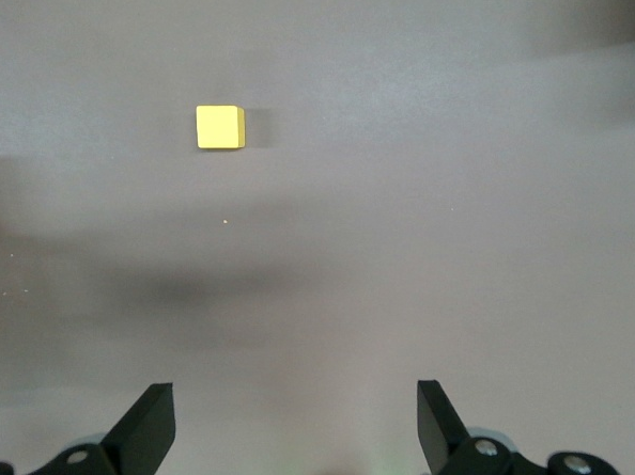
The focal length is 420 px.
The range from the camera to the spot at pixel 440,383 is 24.5 inches.
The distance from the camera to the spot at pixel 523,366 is 24.2 inches.
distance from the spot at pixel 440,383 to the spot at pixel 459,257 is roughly 7.9 inches
